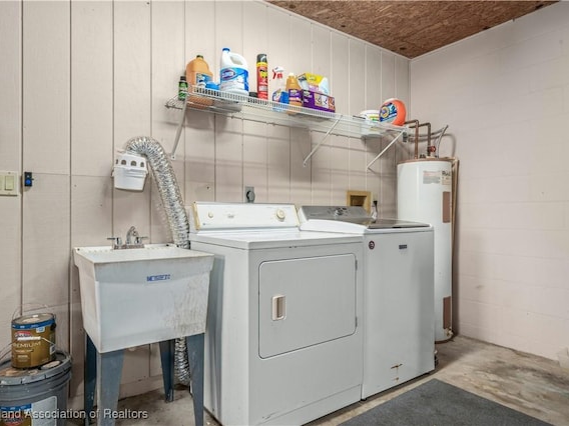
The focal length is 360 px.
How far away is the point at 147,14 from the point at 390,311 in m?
2.21

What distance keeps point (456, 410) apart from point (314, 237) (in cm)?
116

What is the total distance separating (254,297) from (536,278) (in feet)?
7.27

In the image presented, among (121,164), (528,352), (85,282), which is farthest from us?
(528,352)

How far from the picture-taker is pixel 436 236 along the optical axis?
2866 mm

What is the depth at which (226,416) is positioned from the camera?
171cm

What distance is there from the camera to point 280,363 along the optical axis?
65.2 inches

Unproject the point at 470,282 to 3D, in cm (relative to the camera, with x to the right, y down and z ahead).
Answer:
(156, 58, 302)

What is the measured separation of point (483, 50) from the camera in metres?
2.93

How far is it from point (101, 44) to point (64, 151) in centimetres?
62

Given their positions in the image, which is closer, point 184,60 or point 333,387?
point 333,387

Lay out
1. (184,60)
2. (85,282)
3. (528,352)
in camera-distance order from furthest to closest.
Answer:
(528,352) > (184,60) > (85,282)

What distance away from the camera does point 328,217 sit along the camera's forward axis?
8.42 ft

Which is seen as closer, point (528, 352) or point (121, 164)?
point (121, 164)

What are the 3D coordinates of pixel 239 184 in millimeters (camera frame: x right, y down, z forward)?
(-298, -191, 2428)

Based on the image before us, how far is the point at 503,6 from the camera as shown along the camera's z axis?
258 cm

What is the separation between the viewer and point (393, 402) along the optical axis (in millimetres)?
1952

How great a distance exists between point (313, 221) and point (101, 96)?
4.64 ft

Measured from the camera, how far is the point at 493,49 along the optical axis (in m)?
2.87

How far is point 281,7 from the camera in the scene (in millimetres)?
2629

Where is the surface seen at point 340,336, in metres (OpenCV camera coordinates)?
(0.29, 0.64, 1.86)

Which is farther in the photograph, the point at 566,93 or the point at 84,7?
the point at 566,93

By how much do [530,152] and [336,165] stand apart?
142cm
